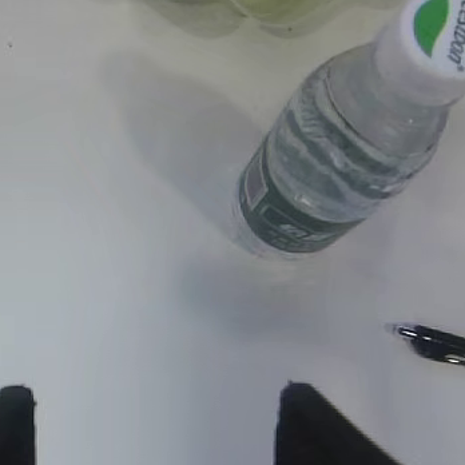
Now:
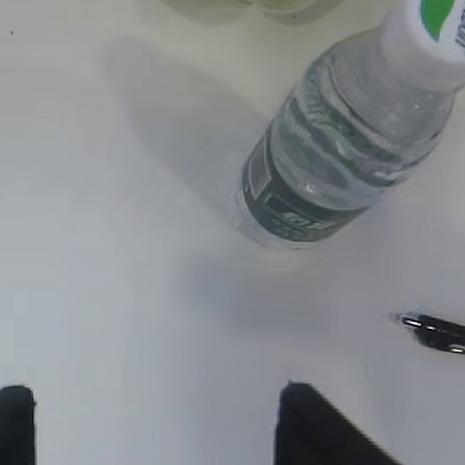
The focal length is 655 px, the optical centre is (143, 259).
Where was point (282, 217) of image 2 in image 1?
[279, 228]
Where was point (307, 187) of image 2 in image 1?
[303, 199]
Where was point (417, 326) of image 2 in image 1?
[413, 337]
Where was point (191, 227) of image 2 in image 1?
[188, 238]
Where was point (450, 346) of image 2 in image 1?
[447, 357]
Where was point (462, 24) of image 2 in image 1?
[455, 40]
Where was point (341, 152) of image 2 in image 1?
[337, 165]
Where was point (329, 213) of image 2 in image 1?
[325, 224]
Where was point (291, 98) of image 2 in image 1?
[288, 110]
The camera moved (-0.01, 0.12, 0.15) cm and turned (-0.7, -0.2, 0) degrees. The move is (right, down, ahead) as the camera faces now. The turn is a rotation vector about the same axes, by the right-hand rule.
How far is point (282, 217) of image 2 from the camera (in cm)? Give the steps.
Match in image 1: (279, 228)
Lens distortion: small
Corrected for the turn = (279, 228) rotated by (0.7, 0.2, 0) degrees = (281, 220)
Disparity in y = 220 - 217 = 3 px, too small to triangulate
Depth ~ 30.3 cm
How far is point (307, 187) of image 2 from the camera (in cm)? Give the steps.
Match in image 1: (303, 199)
Lens distortion: small
Corrected for the turn = (303, 199) rotated by (0.7, 0.2, 0) degrees = (306, 191)
Disparity in y = 191 - 187 = 4 px, too small to triangulate
Depth ~ 26.9 cm
